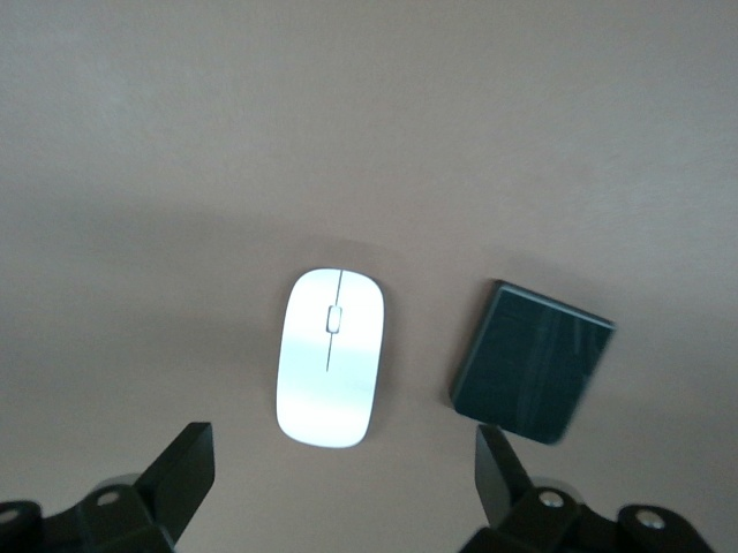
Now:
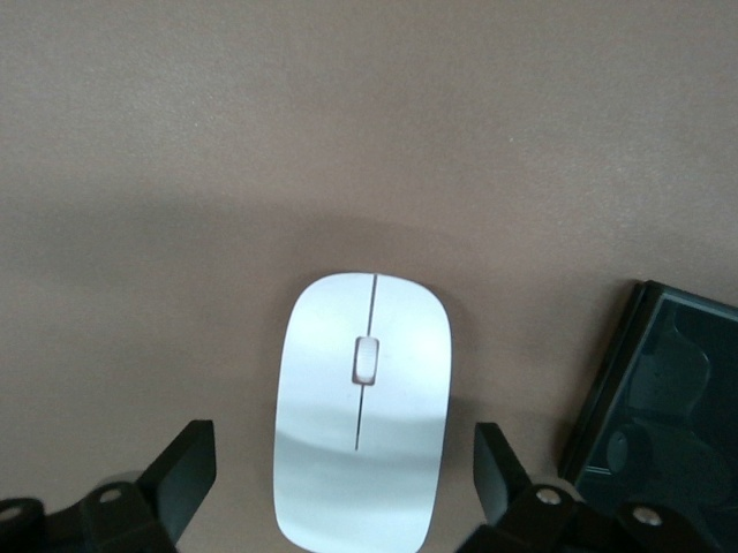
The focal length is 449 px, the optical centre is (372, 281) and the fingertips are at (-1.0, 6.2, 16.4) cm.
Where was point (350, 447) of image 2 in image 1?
[323, 369]
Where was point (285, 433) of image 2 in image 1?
[286, 359]
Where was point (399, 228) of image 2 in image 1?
[357, 243]
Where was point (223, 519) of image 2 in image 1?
[238, 422]
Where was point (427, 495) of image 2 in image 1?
[367, 403]
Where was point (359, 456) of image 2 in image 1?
[329, 374]
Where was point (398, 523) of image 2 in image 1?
[351, 419]
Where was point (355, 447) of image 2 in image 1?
[327, 369]
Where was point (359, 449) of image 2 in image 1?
[329, 370]
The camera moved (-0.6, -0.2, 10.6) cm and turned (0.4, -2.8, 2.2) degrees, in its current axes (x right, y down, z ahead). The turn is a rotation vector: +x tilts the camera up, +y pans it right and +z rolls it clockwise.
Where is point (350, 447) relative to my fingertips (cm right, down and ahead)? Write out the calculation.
In image 1: (323, 369)
Lens distortion: small
Corrected for the turn = (323, 369) rotated by (-0.4, 2.8, -2.2) degrees = (349, 373)
Disparity in y = 373 − 447 = -74 px
Pixels from centre = 373 − 281 = 92 px
Depth = (focal length × move down − pixels from centre × move ahead) ÷ disparity = (449 × (-0.2) − 92 × 10.6) ÷ (-74) = (-89.8 − 975.2) ÷ (-74) = -1065 ÷ (-74) = 14.4 cm
Right of the camera = (x − centre x) × depth ÷ focal length = (350 − 372) × 14.4 ÷ 449 = -0.7 cm
Down from the camera = (y − centre y) × depth ÷ focal length = (447 − 281) × 14.4 ÷ 449 = 5.3 cm
Offset = (right, down, depth) − fingertips = (-0.7, 5.3, 14.4) − (-1.0, 6.2, 16.4) = (0.3, -0.9, -2.0) cm
If I closed now, would that point be between the fingertips? maybe
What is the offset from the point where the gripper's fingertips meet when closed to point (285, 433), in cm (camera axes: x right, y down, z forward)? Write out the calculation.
In image 1: (286, 359)
Lens distortion: small
Corrected for the turn = (286, 359) rotated by (-0.4, 2.8, -2.2) degrees = (312, 364)
Disparity in y = 364 − 433 = -69 px
Pixels from centre = 364 − 281 = 83 px
Depth = (focal length × move down − pixels from centre × move ahead) ÷ disparity = (449 × (-0.2) − 83 × 10.6) ÷ (-69) = (-89.8 − 879.8) ÷ (-69) = -969.6 ÷ (-69) = 14.1 cm
Right of the camera = (x − centre x) × depth ÷ focal length = (285 − 372) × 14.1 ÷ 449 = -2.7 cm
Down from the camera = (y − centre y) × depth ÷ focal length = (433 − 281) × 14.1 ÷ 449 = 4.8 cm
Offset = (right, down, depth) − fingertips = (-2.7, 4.8, 14.1) − (-1.0, 6.2, 16.4) = (-1.7, -1.4, -2.3) cm
If I closed now, would that point be between the fingertips? maybe
